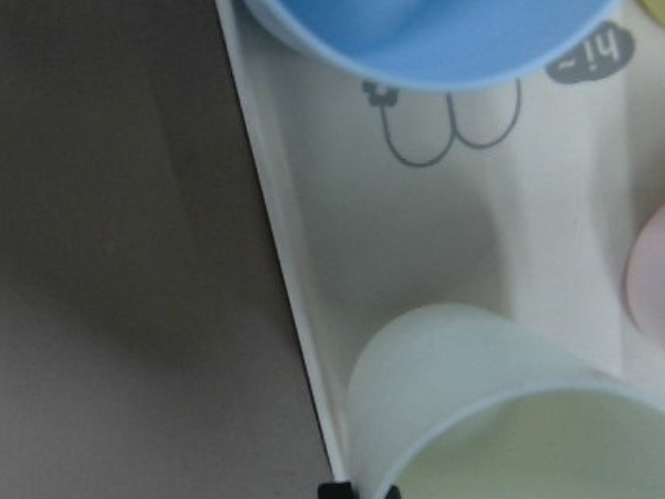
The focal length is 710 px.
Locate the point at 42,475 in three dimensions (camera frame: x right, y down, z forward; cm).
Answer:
(-8.4, 6.5, 20.1)

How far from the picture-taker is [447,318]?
0.195m

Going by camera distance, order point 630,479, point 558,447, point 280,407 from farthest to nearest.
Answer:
1. point 280,407
2. point 558,447
3. point 630,479

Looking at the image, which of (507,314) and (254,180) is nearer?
(254,180)

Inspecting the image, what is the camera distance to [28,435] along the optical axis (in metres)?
0.198

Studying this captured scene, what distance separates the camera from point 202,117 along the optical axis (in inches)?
7.55

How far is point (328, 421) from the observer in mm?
214

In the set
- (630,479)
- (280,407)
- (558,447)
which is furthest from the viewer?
(280,407)

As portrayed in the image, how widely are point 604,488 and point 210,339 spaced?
0.111 meters

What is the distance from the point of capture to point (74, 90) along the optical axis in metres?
0.184

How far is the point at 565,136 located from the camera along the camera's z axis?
216 millimetres

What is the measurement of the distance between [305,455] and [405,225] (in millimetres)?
77

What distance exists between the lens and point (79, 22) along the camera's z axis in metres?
0.180

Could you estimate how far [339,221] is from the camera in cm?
20.6

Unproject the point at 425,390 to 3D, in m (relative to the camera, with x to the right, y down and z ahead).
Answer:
(0.020, 0.030, 0.151)

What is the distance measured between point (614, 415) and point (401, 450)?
0.223ft

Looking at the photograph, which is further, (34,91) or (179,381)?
(179,381)

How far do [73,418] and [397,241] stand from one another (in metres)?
0.107

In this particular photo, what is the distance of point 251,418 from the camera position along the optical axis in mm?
212

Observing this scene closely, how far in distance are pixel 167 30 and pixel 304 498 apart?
144mm

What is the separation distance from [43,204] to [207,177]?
1.72 inches

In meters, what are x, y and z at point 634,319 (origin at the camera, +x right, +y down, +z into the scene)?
(0.097, 0.023, 0.233)

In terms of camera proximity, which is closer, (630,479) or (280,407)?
(630,479)
